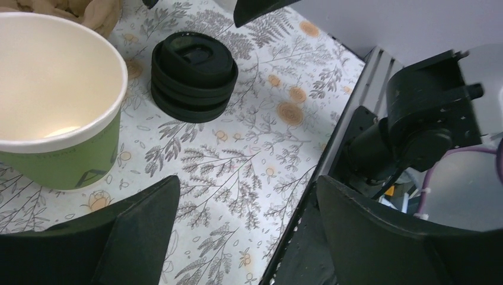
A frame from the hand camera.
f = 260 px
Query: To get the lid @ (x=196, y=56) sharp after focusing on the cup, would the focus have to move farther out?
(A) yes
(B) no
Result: (A)
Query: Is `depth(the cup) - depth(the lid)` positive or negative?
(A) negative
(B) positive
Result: (A)
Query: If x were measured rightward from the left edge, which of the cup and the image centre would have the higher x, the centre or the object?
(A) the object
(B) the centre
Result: (B)
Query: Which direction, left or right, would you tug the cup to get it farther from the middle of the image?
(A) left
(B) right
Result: (A)
